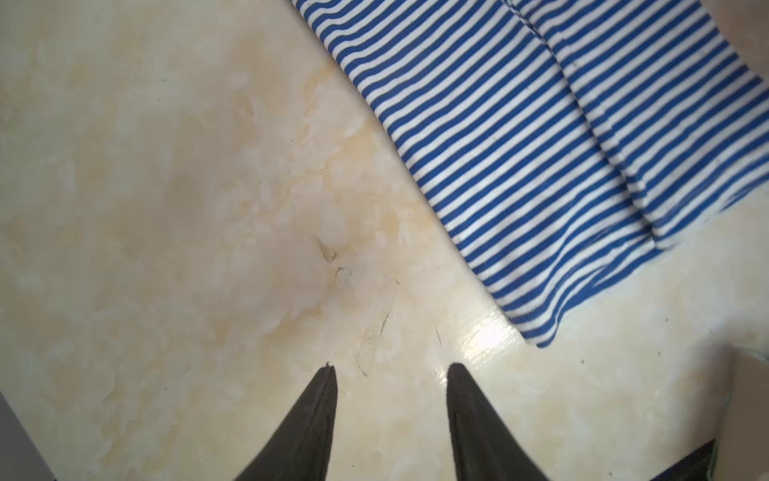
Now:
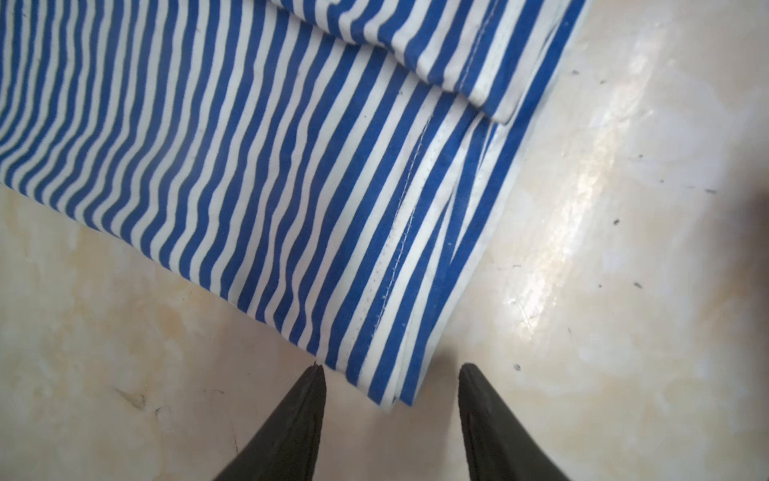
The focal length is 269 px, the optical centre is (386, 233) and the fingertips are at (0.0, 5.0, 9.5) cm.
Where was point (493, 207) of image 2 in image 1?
[621, 278]
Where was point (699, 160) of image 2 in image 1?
[713, 314]
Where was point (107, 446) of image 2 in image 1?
[282, 271]
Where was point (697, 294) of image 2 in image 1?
[681, 371]
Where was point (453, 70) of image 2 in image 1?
[657, 214]
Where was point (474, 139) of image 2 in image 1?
[635, 243]
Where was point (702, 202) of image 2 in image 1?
[705, 333]
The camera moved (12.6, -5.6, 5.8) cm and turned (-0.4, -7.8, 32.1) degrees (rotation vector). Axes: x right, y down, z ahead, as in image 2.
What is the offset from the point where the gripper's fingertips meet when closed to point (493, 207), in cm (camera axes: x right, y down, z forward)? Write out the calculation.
In image 1: (621, 278)
Lens distortion: small
With the camera's turn undone = (621, 278) rotated by (0.4, 7.8, -32.1) degrees = (678, 121)
Shift in x = 678 - 493 = 185 px
Pixels from centre = 678 - 386 = 292 px
Depth = (focal length × move right - pixels from centre × move ahead) / shift = (269 × 12.6 - 292 × 5.8) / 185 = (3389.4 - 1693.6) / 185 = 1695.8 / 185 = 9.2 cm
Right of the camera = (x - centre x) × depth / focal length = (493 - 386) × 9.2 / 269 = 3.7 cm
Down from the camera = (y - centre y) × depth / focal length = (207 - 233) × 9.2 / 269 = -0.9 cm
Offset = (right, down, depth) - fingertips = (3.7, -0.9, 9.2) - (0.0, 5.0, 9.5) = (3.7, -5.9, -0.3) cm
Would closing now pinch that exact spot? no
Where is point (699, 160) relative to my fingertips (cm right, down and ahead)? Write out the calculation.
In image 1: (713, 314)
Lens distortion: small
With the camera's turn undone = (713, 314) rotated by (0.4, 7.8, -32.1) degrees = (813, 92)
Shift in x = 813 - 699 = 114 px
Pixels from centre = 813 - 386 = 427 px
Depth = (focal length × move right - pixels from centre × move ahead) / shift = (269 × 12.6 - 427 × 5.8) / 114 = (3389.4 - 2476.6) / 114 = 912.8 / 114 = 8.0 cm
Right of the camera ≈ 9.3 cm
Down from the camera ≈ -2.0 cm
Offset = (right, down, depth) - fingertips = (9.3, -2.0, 8.0) - (0.0, 5.0, 9.5) = (9.3, -7.0, -1.5) cm
Would closing now pinch that exact spot? no
